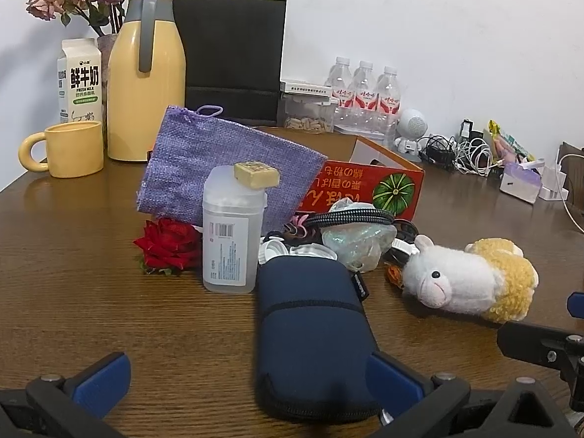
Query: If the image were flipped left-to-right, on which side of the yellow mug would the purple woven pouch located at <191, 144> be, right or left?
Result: left
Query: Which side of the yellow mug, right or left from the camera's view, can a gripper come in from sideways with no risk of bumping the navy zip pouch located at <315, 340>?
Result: left
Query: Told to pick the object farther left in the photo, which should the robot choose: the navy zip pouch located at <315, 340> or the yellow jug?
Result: the yellow jug
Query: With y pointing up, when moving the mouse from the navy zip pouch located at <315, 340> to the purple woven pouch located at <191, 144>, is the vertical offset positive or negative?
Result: positive
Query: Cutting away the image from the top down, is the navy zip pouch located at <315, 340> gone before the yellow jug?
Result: no
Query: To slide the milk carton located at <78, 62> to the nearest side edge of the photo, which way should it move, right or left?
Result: left
